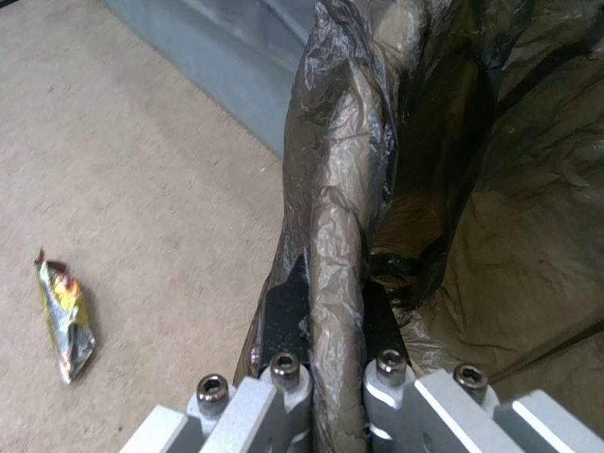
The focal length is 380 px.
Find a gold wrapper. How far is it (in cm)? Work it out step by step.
Pixel: (64, 310)
Opposite edges: (53, 261), (80, 369)
Size in the image = √((80 − 53)² + (369 − 261)²) = 111 px
Real size ≈ 17.2 cm
Depth = focal length × real size ÷ size in the image = 380 × 17.2 ÷ 111 = 58.9 cm
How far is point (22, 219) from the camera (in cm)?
72.9
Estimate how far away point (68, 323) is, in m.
0.558
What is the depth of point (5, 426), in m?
0.527
